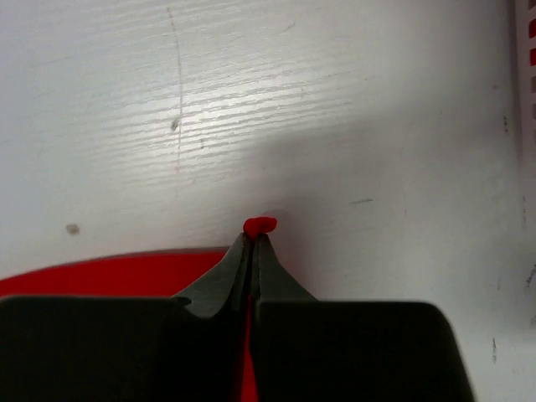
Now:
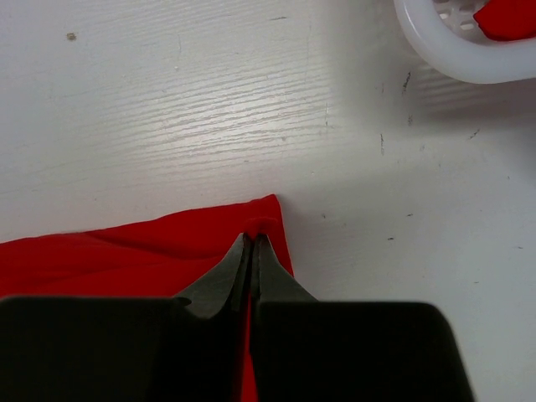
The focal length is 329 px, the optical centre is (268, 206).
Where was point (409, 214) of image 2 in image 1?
out of view
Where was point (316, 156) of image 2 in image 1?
hidden
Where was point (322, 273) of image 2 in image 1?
out of view
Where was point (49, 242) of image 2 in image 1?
out of view
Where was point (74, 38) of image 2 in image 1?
[76, 231]
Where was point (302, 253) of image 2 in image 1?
out of view
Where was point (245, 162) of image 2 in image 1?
hidden
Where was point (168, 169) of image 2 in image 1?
hidden
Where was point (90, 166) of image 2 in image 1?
hidden
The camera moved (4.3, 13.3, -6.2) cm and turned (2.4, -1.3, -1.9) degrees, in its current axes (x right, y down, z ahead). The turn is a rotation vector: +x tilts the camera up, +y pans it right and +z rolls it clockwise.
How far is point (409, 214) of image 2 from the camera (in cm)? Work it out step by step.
Same point in image 1: out of view, so can't triangulate
Depth ≈ 23.7 cm
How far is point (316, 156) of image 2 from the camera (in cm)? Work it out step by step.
Same point in image 1: hidden, so can't triangulate
Depth ≈ 23.2 cm
